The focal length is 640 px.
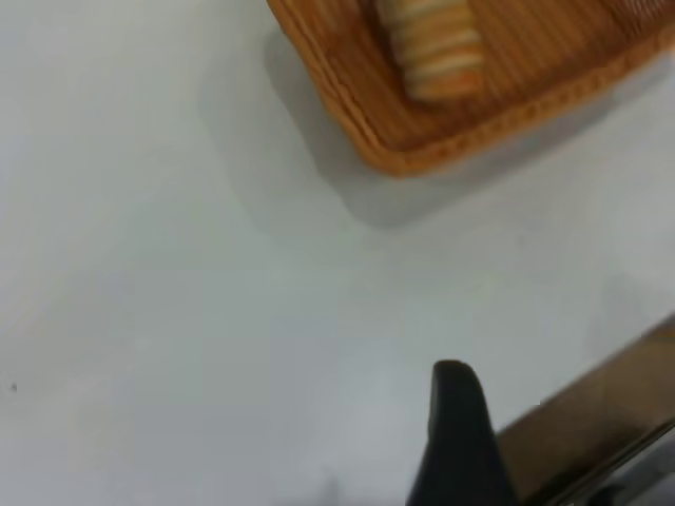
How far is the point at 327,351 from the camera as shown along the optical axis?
0.452 meters

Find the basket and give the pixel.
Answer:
(422, 148)

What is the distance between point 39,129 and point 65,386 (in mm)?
202

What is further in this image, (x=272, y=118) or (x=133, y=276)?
(x=272, y=118)

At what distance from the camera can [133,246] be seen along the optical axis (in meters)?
0.474

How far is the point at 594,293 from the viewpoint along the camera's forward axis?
47.4cm

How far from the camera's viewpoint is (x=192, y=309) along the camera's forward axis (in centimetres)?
46.0

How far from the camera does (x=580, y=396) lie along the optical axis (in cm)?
136.9

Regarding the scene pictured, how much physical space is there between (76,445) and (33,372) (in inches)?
2.33

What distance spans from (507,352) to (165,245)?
0.259 metres

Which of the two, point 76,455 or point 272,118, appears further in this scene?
point 272,118

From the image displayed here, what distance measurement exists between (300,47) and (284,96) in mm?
93

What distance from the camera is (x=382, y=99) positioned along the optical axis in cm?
51.4

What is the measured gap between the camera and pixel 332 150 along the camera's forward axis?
504mm

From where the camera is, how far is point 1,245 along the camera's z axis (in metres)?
0.471

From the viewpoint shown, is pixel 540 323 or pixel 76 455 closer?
pixel 76 455

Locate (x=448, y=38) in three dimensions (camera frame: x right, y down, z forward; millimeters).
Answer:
(75, -161, 469)

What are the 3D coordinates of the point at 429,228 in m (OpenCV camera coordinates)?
(0.064, -0.025, 0.485)
